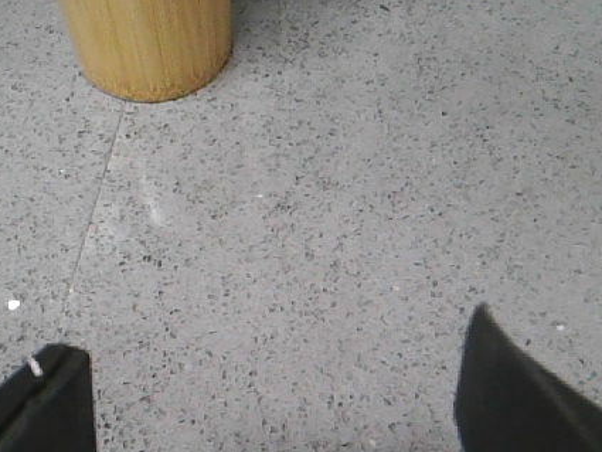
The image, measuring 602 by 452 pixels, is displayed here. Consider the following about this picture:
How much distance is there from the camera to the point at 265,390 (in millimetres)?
270

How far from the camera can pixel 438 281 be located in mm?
295

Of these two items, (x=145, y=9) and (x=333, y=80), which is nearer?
(x=145, y=9)

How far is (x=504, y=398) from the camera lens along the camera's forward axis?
98 mm

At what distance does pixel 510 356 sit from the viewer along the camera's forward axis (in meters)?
0.104

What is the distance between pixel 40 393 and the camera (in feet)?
0.306

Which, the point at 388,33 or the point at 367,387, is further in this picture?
the point at 388,33

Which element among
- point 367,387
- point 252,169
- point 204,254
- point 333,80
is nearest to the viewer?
point 367,387

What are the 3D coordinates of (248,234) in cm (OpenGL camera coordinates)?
(-2.3, -0.4, -30.2)

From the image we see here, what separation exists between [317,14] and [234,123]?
0.084 meters

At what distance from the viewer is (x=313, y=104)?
339 mm

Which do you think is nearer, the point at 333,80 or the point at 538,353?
the point at 538,353

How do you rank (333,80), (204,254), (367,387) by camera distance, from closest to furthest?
1. (367,387)
2. (204,254)
3. (333,80)

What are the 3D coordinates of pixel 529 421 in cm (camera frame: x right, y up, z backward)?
(2.8, -2.4, -9.1)

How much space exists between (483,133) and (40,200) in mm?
207

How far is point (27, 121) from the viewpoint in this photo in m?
0.328

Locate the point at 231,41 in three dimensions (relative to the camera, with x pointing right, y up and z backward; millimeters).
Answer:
(-35, 93, -348)

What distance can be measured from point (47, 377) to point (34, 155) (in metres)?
0.244

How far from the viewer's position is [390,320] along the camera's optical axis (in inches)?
11.24

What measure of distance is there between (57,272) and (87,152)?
0.203 feet

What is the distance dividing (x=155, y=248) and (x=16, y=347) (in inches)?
2.66

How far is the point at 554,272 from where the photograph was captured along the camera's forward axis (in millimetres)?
299

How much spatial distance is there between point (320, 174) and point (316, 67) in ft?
0.213
